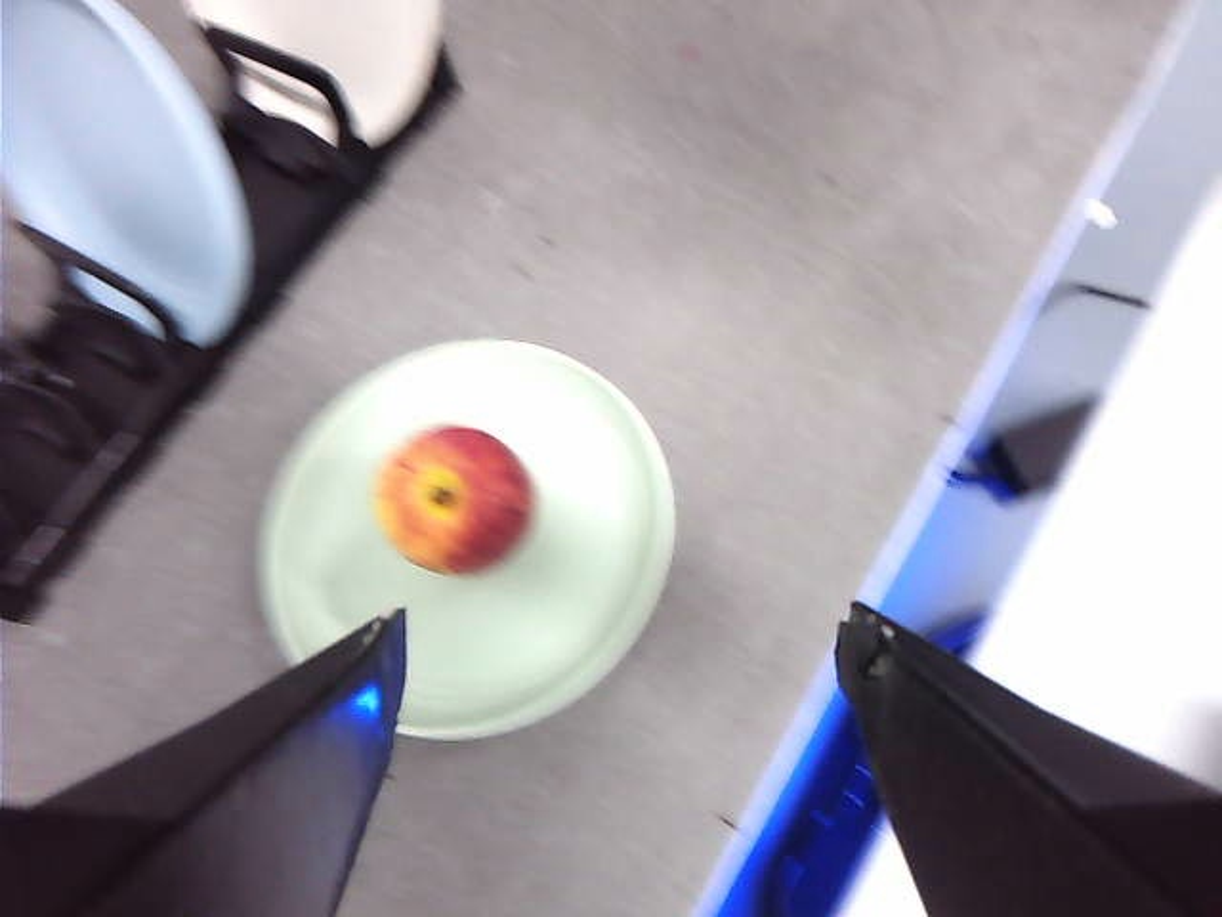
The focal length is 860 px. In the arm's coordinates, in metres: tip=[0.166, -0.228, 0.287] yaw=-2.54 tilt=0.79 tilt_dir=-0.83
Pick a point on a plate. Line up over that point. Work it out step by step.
Plate: at (573, 574)
Going straight down, the gripper lands at: (715, 779)
Gap right in the picture ≈ -0.065 m
Gap up in the picture ≈ 0.096 m
Picture right, in the arm's axes = (cos(yaw), sin(yaw)) = (cos(-2.54), sin(-2.54)) = (-0.824, -0.566)
Picture up, in the arm's axes = (-sin(yaw), cos(yaw)) = (0.566, -0.824)
Move = gap right · picture right + gap up · picture up = -0.065 · (-0.824, -0.566) + 0.096 · (0.566, -0.824) = (0.108, -0.042) m
Target = tip + move = (0.166, -0.228) + (0.108, -0.042) = (0.274, -0.270) m
Distance to move = √(0.108² + (-0.042)²) = 0.116 m
Already lined up (within 0.02 m)? 0.116 ≥ 0.02, so no
